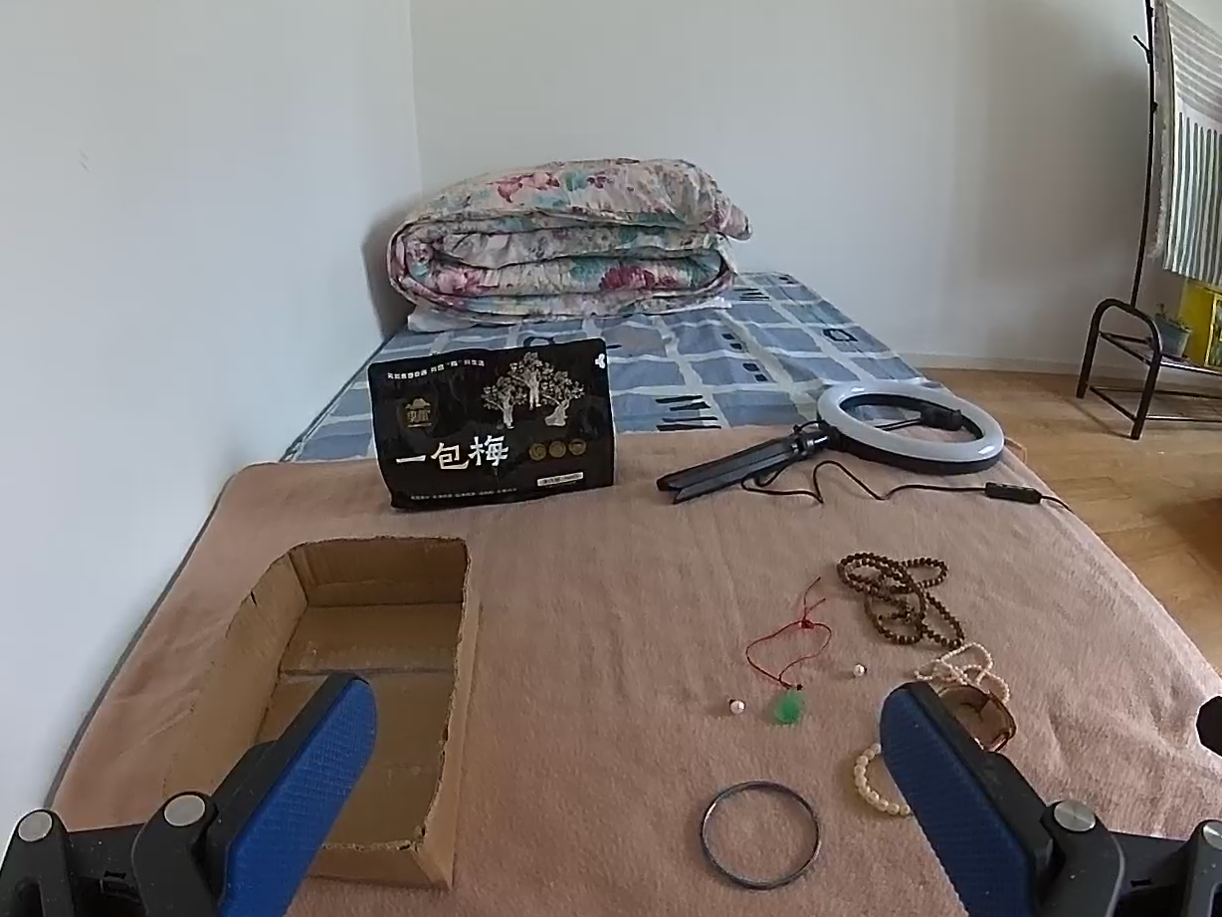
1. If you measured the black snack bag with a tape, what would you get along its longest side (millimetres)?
237 millimeters
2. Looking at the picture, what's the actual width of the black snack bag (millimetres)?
152 millimeters
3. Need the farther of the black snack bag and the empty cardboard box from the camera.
The black snack bag
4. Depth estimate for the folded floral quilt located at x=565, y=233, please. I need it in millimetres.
1143 millimeters
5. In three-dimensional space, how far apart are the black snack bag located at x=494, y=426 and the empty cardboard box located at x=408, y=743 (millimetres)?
322 millimeters
